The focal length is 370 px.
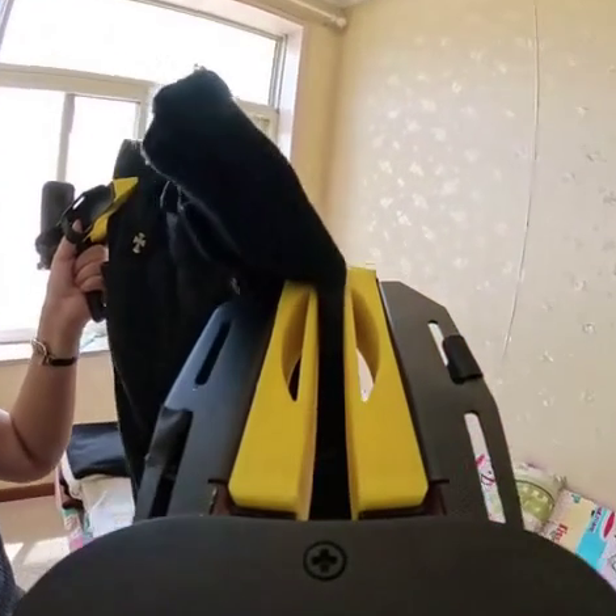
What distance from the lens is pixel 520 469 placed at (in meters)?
1.410

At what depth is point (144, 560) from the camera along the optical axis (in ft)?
0.150

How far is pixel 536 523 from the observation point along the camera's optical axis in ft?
3.823

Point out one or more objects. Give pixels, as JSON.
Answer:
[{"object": "window", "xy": [88, 134]}, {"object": "pants", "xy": [220, 159]}]

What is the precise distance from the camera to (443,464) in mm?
64

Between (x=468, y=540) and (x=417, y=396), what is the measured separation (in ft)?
0.111

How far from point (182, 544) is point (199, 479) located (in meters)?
0.016

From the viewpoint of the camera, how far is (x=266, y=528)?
5.1cm

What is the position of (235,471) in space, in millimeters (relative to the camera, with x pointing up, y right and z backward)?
(-31, -14, -66)

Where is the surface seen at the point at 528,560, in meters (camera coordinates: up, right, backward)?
(-0.040, 0.033, -0.043)

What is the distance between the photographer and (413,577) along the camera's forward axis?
0.044 metres

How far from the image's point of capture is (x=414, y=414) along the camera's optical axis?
0.242 feet

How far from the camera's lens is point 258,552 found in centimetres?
4.8

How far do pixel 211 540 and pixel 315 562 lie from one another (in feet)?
0.052
